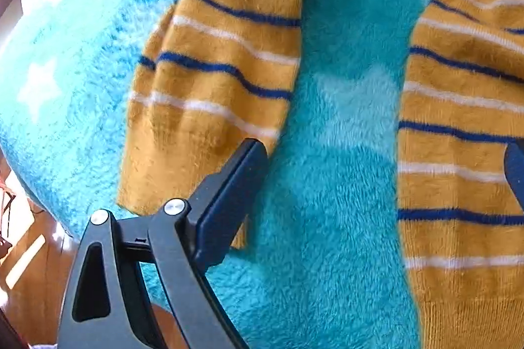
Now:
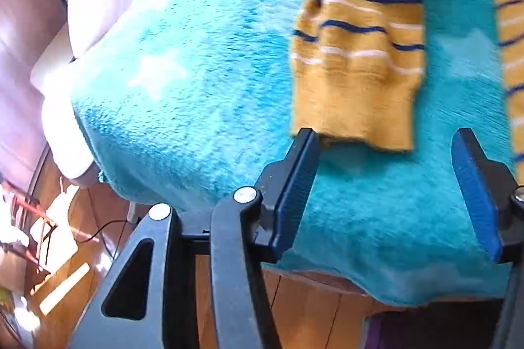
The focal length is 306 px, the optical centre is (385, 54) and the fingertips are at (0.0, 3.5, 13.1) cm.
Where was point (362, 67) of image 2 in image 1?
[192, 127]
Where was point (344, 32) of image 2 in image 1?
[182, 70]
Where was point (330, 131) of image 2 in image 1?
[143, 212]
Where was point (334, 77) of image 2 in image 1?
[159, 136]
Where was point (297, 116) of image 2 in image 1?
[121, 181]
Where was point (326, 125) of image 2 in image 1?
[140, 204]
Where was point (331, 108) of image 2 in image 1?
[149, 180]
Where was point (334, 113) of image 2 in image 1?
[151, 189]
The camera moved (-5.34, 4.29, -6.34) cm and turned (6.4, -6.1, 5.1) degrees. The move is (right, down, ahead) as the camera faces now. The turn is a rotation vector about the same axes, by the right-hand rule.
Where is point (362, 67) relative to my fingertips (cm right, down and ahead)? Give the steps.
In image 1: (192, 127)
Lens distortion: too large to triangulate
Estimated depth: about 17.6 cm
Right of the camera = (x - centre x) * depth / focal length = (362 - 385) * 17.6 / 306 = -1.3 cm
Down from the camera = (y - centre y) * depth / focal length = (67 - 54) * 17.6 / 306 = 0.7 cm
From the fingertips = (right, down, depth) - fingertips = (-1.3, 0.7, 17.6) - (0.0, 3.5, 13.1) = (-1.3, -2.8, 4.5) cm
Between the fingers? no
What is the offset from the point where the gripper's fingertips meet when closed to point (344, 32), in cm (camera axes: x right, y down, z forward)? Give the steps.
In image 1: (182, 70)
Lens distortion: too large to triangulate
Estimated depth: about 19.0 cm
Right of the camera = (x - centre x) * depth / focal length = (344 - 385) * 19.0 / 306 = -2.5 cm
Down from the camera = (y - centre y) * depth / focal length = (32 - 54) * 19.0 / 306 = -1.4 cm
From the fingertips = (right, down, depth) - fingertips = (-2.5, -1.4, 19.0) - (0.0, 3.5, 13.1) = (-2.5, -4.9, 5.9) cm
Between the fingers? no
